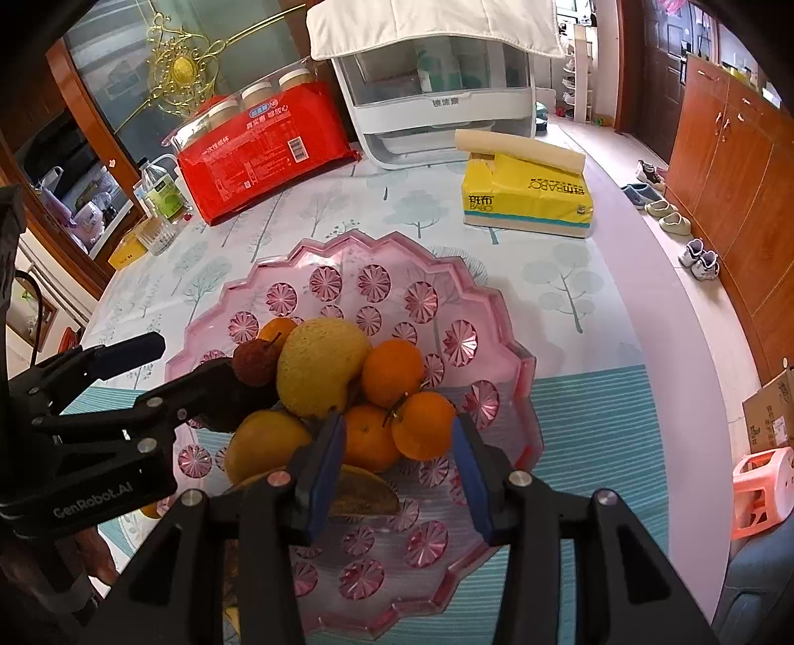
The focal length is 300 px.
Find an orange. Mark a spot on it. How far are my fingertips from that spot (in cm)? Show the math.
Where the fingertips would meet: at (400, 424), depth ≈ 12.9 cm
Orange: at (392, 372), depth ≈ 17.8 cm
Forward = object depth - fingertip depth = 17.8 - 12.9 = 4.9 cm
Right of the fingertips ≈ -0.4 cm
Down from the fingertips ≈ -1.8 cm
Straight-line distance = √(forward² + right² + down²) = √(4.9² + (-0.4)² + (-1.8)²) = 5.2 cm
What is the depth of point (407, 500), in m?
0.168
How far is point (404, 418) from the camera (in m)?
0.164
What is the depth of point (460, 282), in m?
0.187
